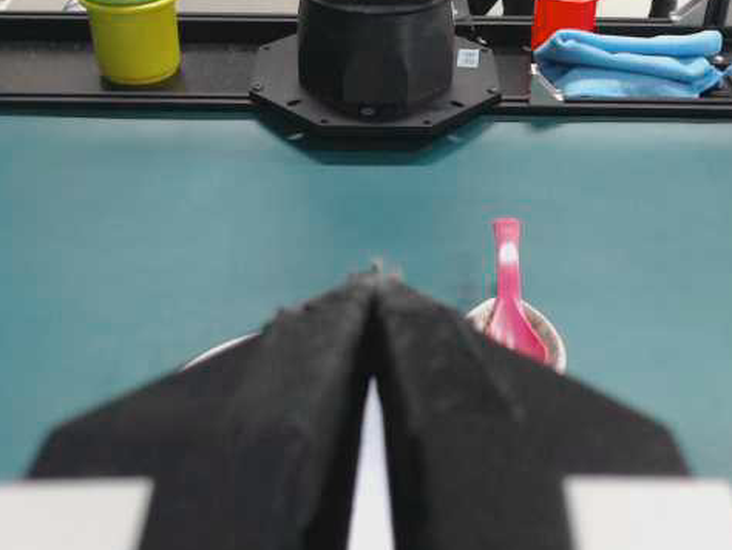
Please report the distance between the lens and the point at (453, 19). around 78.0 cm
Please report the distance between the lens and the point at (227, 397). around 7.8 cm
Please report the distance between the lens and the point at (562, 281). around 61.9 cm
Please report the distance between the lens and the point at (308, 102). around 76.4 cm
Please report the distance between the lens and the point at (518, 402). around 7.8 cm
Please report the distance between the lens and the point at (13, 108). around 77.8 cm
